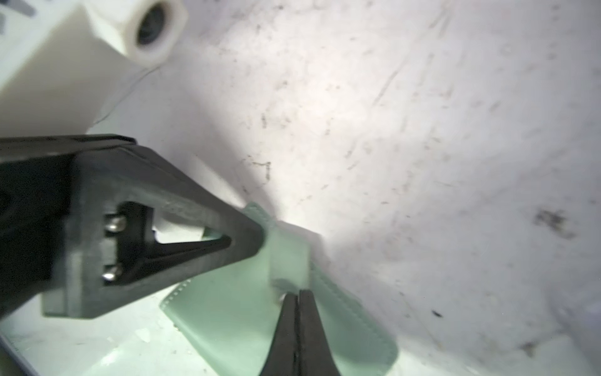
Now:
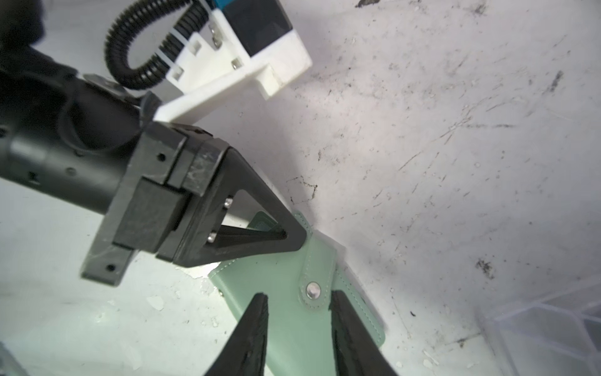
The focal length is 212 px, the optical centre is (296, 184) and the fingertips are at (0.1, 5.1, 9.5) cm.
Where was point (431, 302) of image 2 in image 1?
[464, 293]
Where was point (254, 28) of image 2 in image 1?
out of view
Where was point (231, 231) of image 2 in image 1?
[166, 251]
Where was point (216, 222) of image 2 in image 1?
[105, 254]
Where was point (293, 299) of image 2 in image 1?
[265, 318]
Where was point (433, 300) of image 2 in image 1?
[467, 288]
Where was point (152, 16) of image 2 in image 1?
out of view
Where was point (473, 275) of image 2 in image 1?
[532, 237]
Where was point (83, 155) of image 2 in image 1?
out of view
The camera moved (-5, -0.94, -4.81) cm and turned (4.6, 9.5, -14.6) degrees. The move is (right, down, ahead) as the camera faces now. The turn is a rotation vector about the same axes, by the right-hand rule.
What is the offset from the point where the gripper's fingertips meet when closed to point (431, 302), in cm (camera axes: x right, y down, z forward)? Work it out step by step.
In image 1: (464, 293)
Lens distortion: small
Corrected for the turn = (464, 293) rotated by (-4.6, -9.5, 14.6) degrees = (388, 337)
Disparity in x = 388 − 431 = -43 px
Pixels from centre = 388 − 296 = 92 px
Depth = (focal length × move right − pixels from centre × move ahead) / disparity = (212 × (-5) − 92 × (-4.81)) / (-43) = (-1060 − (-442.52)) / (-43) = -617.48 / (-43) = 14.4 cm
Right of the camera ≈ 9.2 cm
Down from the camera ≈ 7.6 cm
Offset = (right, down, depth) − fingertips = (9.2, 7.6, 14.4) − (0.1, 5.1, 9.5) = (9.1, 2.5, 4.9) cm
If I closed now, would that point be between the fingertips? no
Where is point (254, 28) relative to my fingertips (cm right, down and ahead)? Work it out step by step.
In image 1: out of view, so can't triangulate
Depth ≈ 10.9 cm
Right of the camera ≈ -2.2 cm
Down from the camera ≈ -7.5 cm
Offset = (right, down, depth) − fingertips = (-2.2, -7.5, 10.9) − (0.1, 5.1, 9.5) = (-2.3, -12.6, 1.4) cm
If I closed now, would that point be between the fingertips? no
